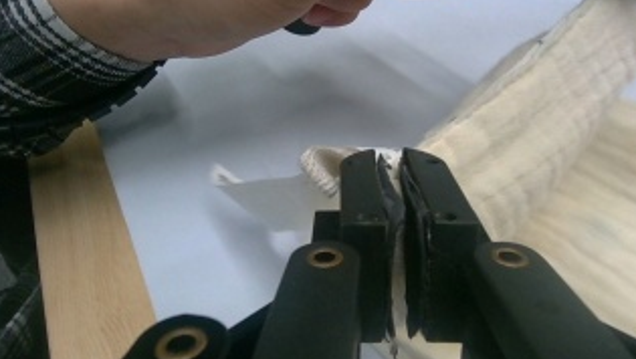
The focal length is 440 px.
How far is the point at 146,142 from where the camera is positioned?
0.239 meters

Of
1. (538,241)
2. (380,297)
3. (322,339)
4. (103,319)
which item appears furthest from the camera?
(103,319)

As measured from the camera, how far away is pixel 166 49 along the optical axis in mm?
174

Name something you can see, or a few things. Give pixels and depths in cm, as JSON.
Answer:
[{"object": "cream cloth", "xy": [632, 212], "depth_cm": 15.3}]

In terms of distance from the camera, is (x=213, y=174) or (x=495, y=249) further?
(x=213, y=174)

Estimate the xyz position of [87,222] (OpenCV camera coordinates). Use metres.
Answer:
(-0.112, 0.021, 0.224)

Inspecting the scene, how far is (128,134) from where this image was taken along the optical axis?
0.246 meters

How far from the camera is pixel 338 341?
0.179 ft

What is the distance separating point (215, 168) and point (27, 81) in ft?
0.270

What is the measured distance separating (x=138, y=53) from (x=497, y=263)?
161 mm

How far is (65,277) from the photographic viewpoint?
0.209 meters

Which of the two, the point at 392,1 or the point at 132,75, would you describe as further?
the point at 392,1

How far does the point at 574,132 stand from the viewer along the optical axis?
14.0 cm

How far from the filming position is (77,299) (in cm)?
20.0

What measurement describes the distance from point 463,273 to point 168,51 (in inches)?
5.78

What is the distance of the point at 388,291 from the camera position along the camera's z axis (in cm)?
7.9

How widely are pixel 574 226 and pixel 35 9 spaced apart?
21.6 cm

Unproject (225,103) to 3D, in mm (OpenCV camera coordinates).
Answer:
(-50, -42, 244)
